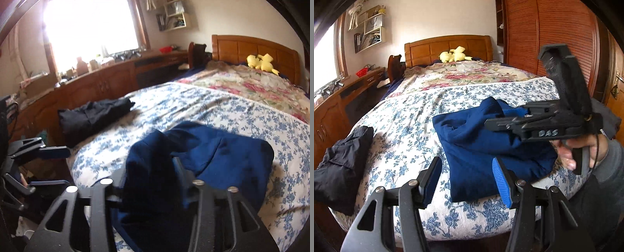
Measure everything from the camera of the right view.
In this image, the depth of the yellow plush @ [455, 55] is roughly 1523 mm.
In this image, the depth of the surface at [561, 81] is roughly 95 mm.
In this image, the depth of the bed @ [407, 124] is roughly 433 mm.
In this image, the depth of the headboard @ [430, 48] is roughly 1501 mm.
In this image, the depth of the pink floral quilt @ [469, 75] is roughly 1052 mm.
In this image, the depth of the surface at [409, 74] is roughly 1270 mm.
